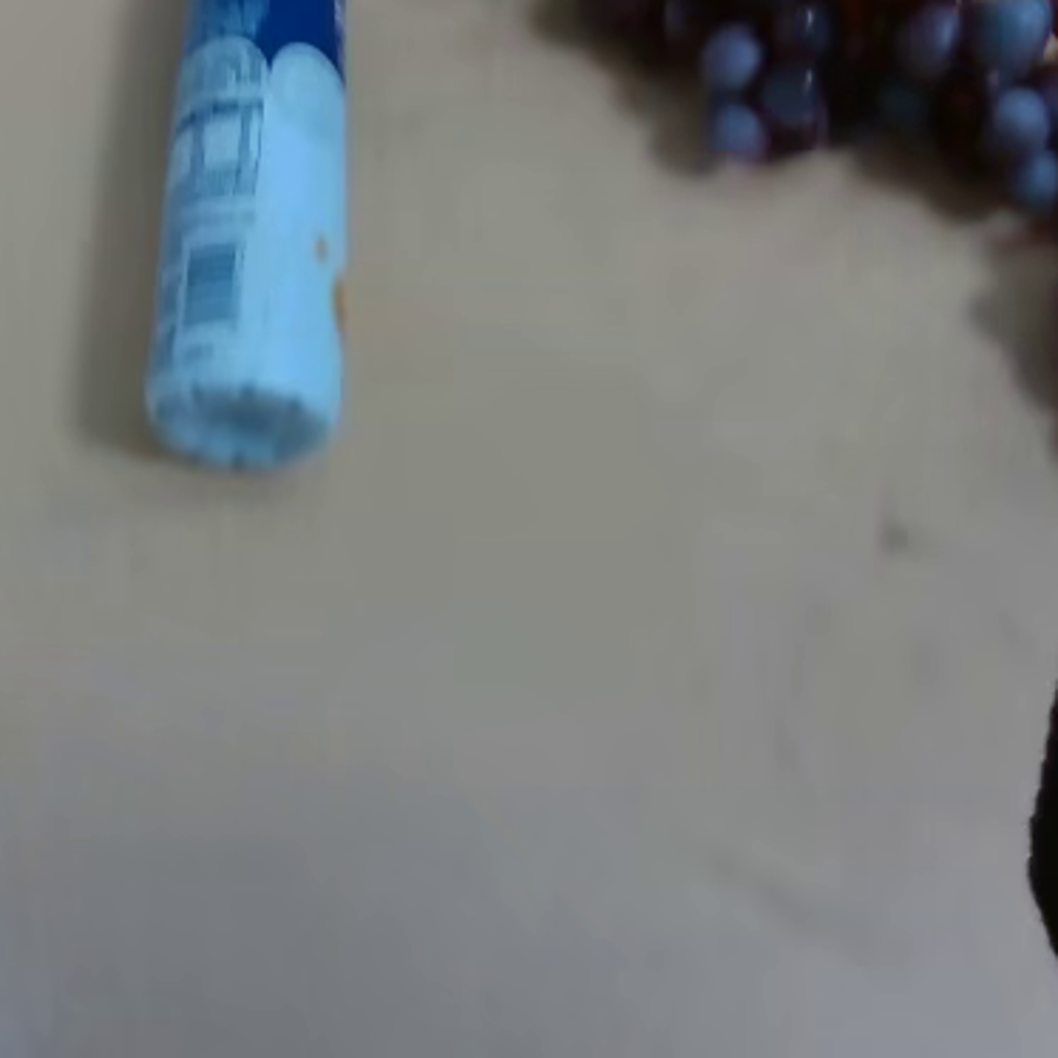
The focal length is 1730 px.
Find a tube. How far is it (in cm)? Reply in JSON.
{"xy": [253, 265], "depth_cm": 42.6}
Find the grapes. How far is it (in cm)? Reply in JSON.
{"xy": [940, 69], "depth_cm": 45.9}
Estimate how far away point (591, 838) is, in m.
0.41
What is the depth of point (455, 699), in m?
0.43
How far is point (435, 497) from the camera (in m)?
0.45
